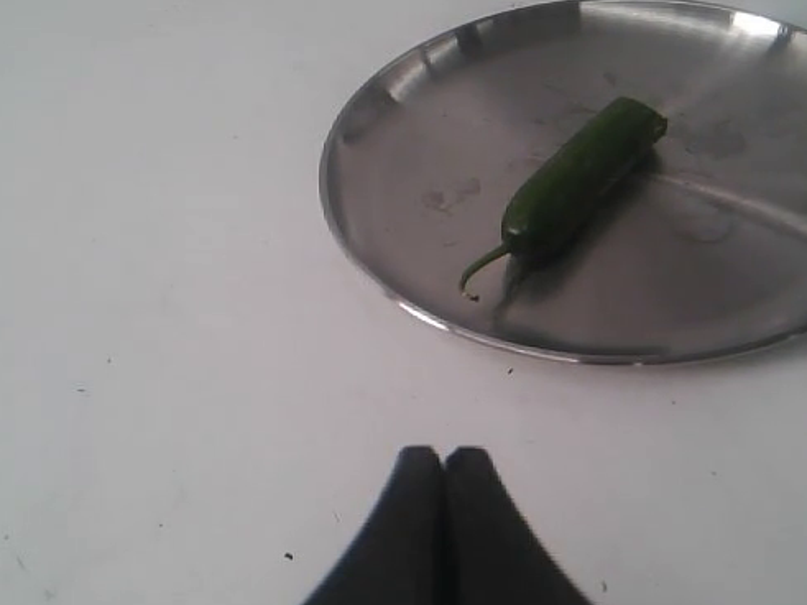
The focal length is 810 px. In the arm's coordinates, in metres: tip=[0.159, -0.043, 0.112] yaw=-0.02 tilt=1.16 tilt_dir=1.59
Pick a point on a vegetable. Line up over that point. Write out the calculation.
Vegetable: pixel (574, 186)
Spot straight below the gripper: below the picture
Gap right in the picture ≈ 0.049 m
Gap up in the picture ≈ 0.207 m
Picture right, in the arm's axes = (cos(yaw), sin(yaw)) = (cos(-0.02), sin(-0.02)) = (1.000, -0.020)
Picture up, in the arm's axes = (-sin(yaw), cos(yaw)) = (0.020, 1.000)
Move = gap right * picture right + gap up * picture up = 0.049 * (1.000, -0.020) + 0.207 * (0.020, 1.000) = (0.053, 0.206) m
Target = tip + move = (0.159, -0.043) + (0.053, 0.206) = (0.212, 0.163) m
Distance to move = sqrt(0.053^2 + 0.206^2) = 0.213 m
Lined up before moving (within 0.02 m)? 0.213 >= 0.02, so no
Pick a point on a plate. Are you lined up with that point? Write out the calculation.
Plate: pixel (403, 147)
Spot straight below the gripper: below the picture
Gap right in the picture ≈ -0.026 m
Gap up in the picture ≈ 0.274 m
Picture right, in the arm's axes = (cos(yaw), sin(yaw)) = (cos(-0.02), sin(-0.02)) = (1.000, -0.020)
Picture up, in the arm's axes = (-sin(yaw), cos(yaw)) = (0.020, 1.000)
Move = gap right * picture right + gap up * picture up = -0.026 * (1.000, -0.020) + 0.274 * (0.020, 1.000) = (-0.021, 0.275) m
Target = tip + move = (0.159, -0.043) + (-0.021, 0.275) = (0.138, 0.232) m
Distance to move = sqrt((-0.021)^2 + 0.275^2) = 0.276 m
Lined up (within 0.02 m)? 0.276 >= 0.02, so no
